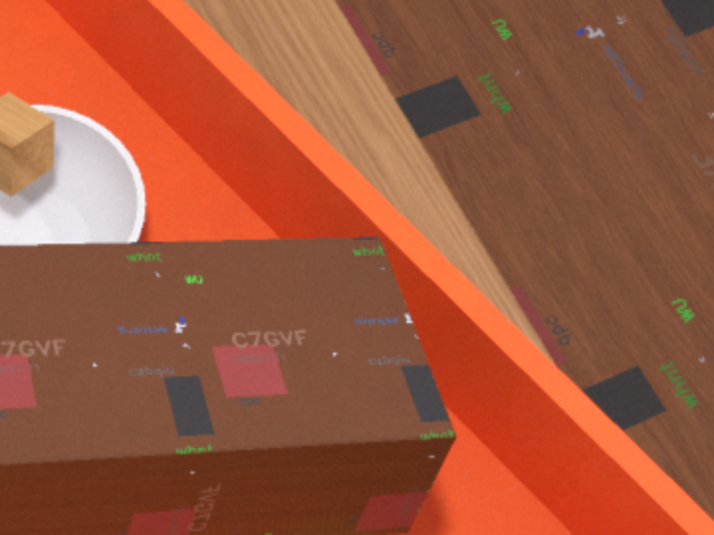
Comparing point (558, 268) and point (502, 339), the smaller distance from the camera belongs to point (502, 339).
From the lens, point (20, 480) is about 20.3 inches away.
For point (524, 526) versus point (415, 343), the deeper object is point (524, 526).
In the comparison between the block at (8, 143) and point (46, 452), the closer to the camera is point (46, 452).
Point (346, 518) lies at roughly 23.1 inches from the camera.
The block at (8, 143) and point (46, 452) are 7.4 inches apart.
